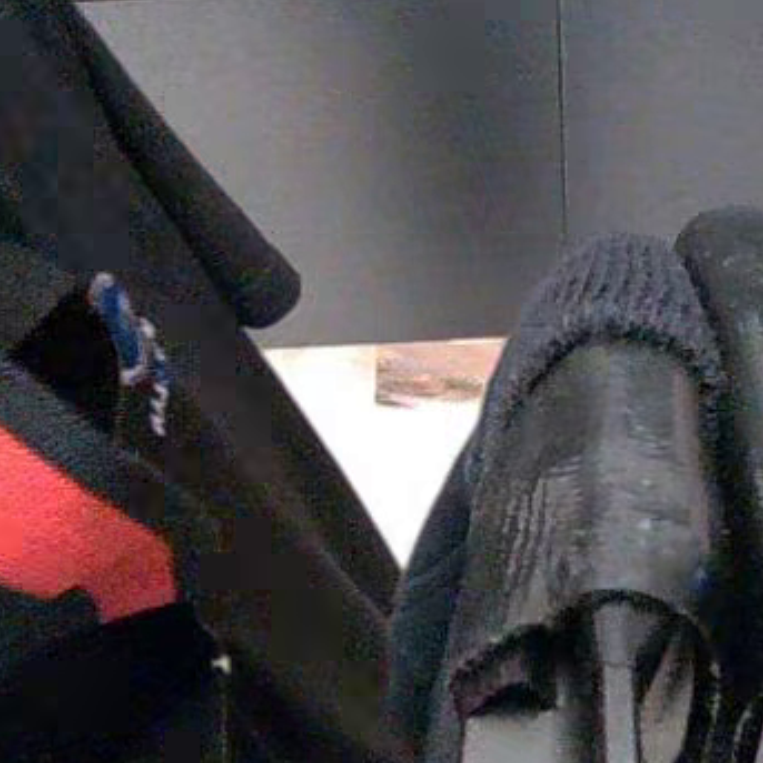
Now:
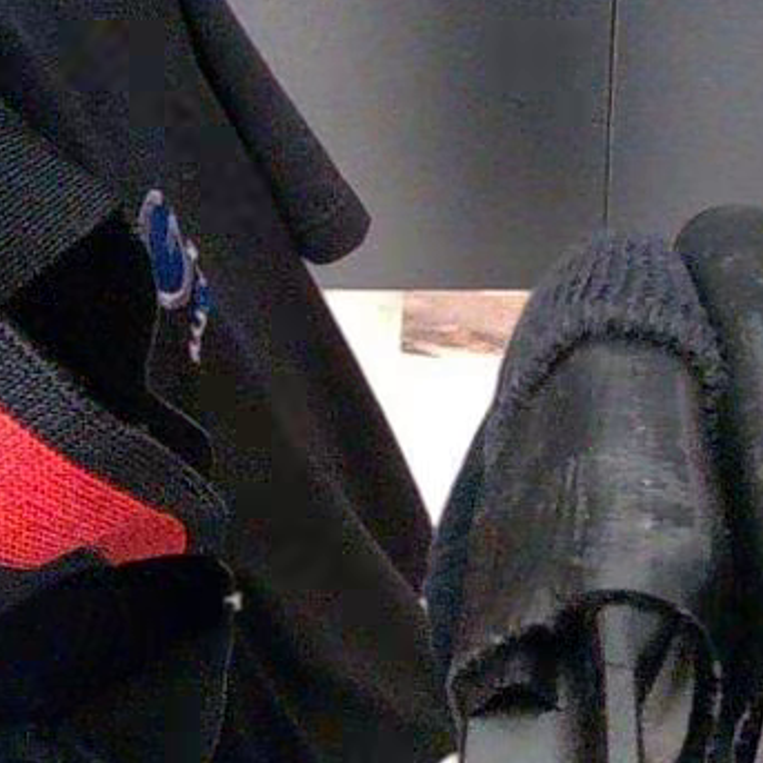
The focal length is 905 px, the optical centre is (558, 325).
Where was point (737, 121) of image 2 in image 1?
[687, 165]
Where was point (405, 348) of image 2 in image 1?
[381, 400]
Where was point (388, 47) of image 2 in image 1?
[340, 113]
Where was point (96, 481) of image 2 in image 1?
moved
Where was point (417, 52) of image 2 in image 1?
[368, 115]
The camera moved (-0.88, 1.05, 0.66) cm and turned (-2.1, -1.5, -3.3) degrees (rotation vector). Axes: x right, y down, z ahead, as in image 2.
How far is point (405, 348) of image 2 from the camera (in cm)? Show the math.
Match in image 1: (381, 400)
Lens distortion: small
Without the rotation = (381, 400) rotated by (2.1, 1.5, 3.3) degrees = (403, 357)
Shift in y = 357 - 348 = 9 px, too small to triangulate
Depth ≈ 96.9 cm
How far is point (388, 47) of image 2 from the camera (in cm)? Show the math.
Match in image 1: (340, 113)
Lens distortion: small
Without the rotation = (340, 113) rotated by (2.1, 1.5, 3.3) degrees = (376, 67)
Shift in y = 67 - 47 = 20 px
Pixels from centre = 67 - 325 = -258 px
Depth = (focal length × move down - pixels from centre × move ahead) / shift = (905 × 1.05 - (-258) × 0.66) / 20 = (950.25 - (-170.28)) / 20 = 1120.53 / 20 = 56.0 cm
